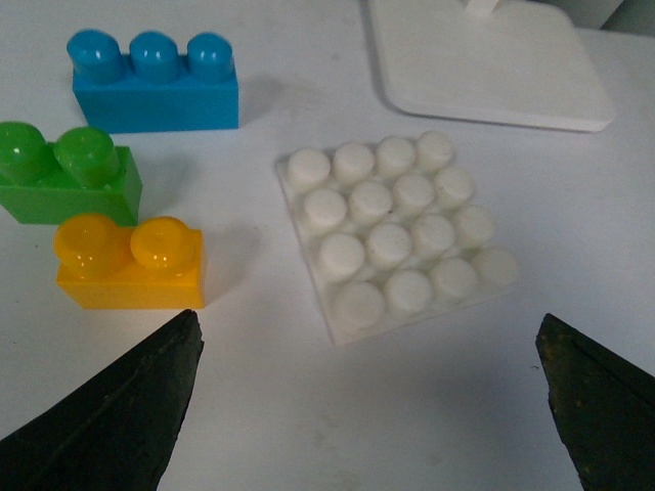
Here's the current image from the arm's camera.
Assess if the yellow block @ x=131, y=262 is at a larger distance from the camera than the point at x=615, y=369.
Answer: yes
How far does the point at x=392, y=163 lie from the point of view of this shot, in inches? Leave out the unit.
Answer: 11
depth of the point at x=206, y=317
[inches] Leave out the unit.
Answer: 9
